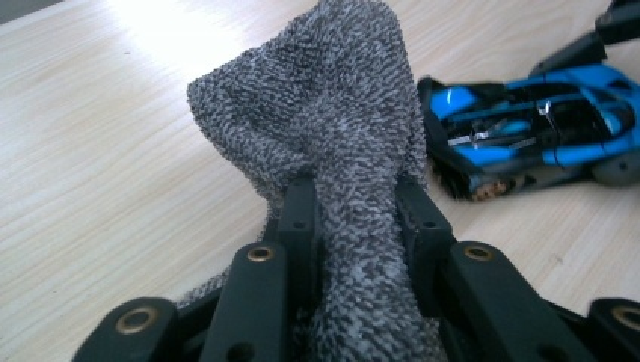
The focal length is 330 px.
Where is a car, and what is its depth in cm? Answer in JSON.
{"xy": [541, 131], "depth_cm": 17.0}
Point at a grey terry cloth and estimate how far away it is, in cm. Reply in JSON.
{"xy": [305, 109], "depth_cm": 11.0}
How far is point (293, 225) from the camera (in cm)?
7.6
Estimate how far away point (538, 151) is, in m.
0.166
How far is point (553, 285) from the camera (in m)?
0.152
